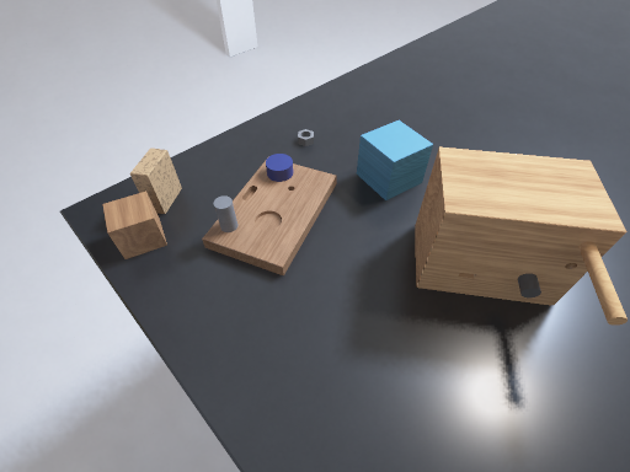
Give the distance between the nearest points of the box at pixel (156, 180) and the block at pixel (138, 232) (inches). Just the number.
0.3
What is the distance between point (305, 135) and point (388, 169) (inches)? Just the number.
5.6
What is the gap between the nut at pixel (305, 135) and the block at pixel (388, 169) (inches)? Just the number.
3.0
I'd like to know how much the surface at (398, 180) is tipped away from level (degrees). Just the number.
90
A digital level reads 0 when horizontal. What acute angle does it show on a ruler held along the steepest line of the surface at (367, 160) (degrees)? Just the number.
90
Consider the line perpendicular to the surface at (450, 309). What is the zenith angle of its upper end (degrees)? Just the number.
0
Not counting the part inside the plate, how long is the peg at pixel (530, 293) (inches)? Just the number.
0.5
